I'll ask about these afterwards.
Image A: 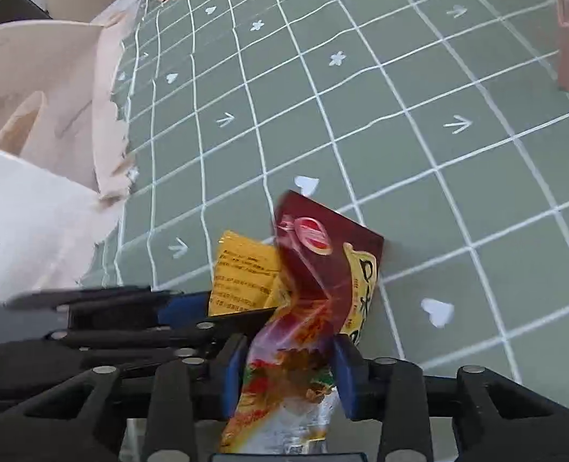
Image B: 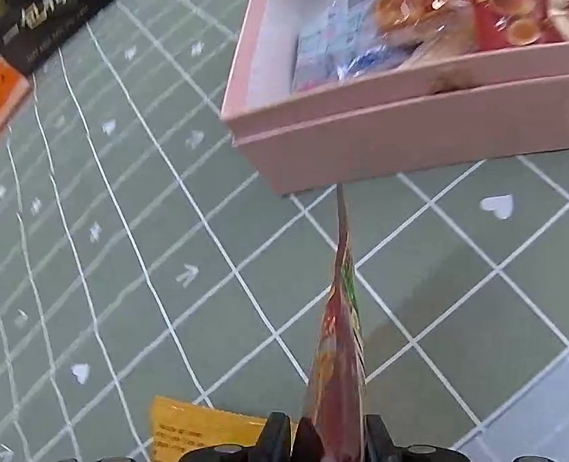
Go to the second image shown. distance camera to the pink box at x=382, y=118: 22.8 centimeters.
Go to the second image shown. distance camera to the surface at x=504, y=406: 18.6 centimeters.
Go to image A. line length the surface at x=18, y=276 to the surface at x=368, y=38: 36.4 centimeters.
